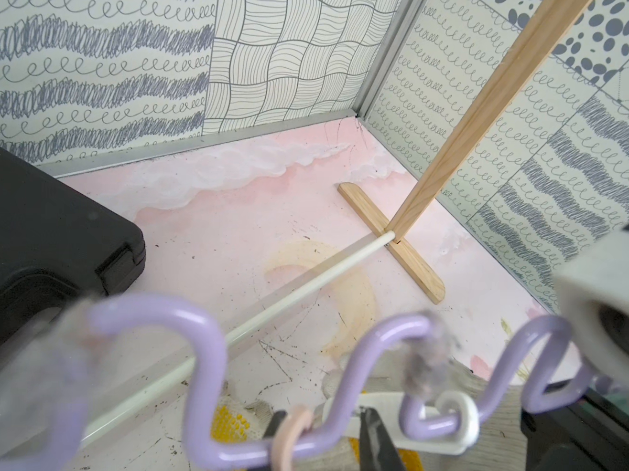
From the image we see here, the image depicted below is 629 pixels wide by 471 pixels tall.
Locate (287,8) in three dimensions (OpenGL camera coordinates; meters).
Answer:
(-0.037, 0.291, -0.454)

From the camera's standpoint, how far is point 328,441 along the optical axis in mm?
79

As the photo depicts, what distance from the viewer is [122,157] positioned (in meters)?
0.428

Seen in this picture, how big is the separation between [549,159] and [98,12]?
648 millimetres

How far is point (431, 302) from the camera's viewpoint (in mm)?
453

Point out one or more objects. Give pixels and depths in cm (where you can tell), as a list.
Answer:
- pink clip (284, 456): 7.3 cm
- lilac hanger (210, 365)

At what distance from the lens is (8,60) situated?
301 mm

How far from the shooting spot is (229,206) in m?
0.424

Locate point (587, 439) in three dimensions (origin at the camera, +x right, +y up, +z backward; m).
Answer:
(0.093, -0.065, -0.104)

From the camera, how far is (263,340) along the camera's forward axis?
13.18 inches

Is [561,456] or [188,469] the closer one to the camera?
[561,456]

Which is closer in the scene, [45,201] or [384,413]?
[384,413]

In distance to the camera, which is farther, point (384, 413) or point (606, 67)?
point (606, 67)

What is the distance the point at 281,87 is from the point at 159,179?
0.852 ft

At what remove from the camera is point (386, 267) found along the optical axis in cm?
46.2

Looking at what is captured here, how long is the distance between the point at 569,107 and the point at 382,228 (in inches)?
13.71

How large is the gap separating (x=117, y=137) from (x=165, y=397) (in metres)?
0.310

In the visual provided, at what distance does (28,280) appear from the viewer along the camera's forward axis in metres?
0.242
